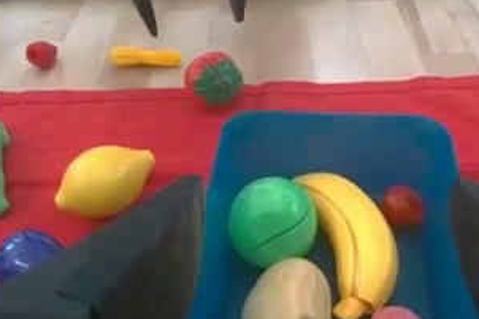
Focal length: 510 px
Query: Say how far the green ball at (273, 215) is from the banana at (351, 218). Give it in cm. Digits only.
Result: 4.4
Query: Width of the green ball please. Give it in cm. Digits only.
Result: 4.7
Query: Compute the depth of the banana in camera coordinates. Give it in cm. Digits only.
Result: 27.9
